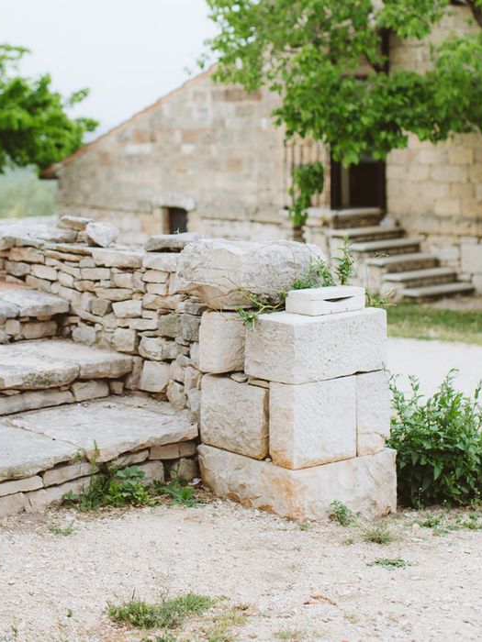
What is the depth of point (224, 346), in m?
5.801
